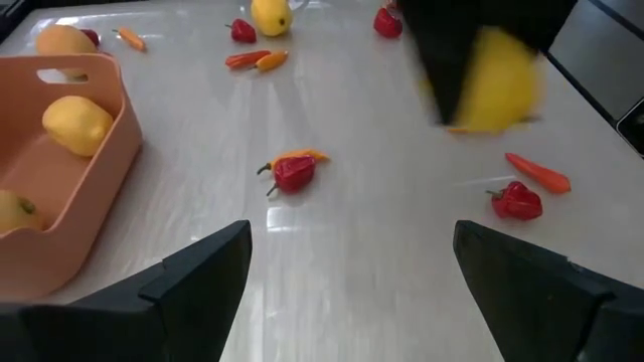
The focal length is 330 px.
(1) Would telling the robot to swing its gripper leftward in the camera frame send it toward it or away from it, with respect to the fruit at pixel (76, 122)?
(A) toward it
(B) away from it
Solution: A
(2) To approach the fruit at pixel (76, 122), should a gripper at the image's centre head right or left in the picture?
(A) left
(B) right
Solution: A
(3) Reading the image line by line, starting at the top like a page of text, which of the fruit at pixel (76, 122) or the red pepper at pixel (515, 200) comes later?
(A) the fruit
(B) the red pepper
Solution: B
